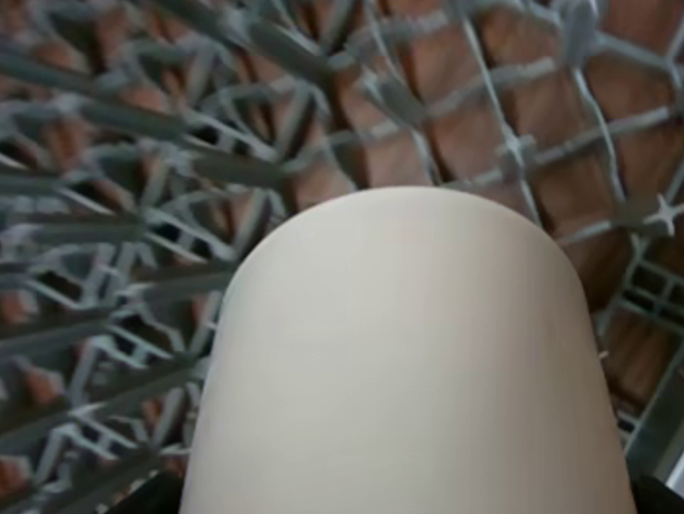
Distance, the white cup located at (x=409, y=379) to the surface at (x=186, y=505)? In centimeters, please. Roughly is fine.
4 cm.
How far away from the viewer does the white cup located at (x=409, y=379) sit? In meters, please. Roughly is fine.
0.07 m.
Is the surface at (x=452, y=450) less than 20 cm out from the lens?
Yes.
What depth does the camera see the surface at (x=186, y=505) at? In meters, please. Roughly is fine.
0.08 m.
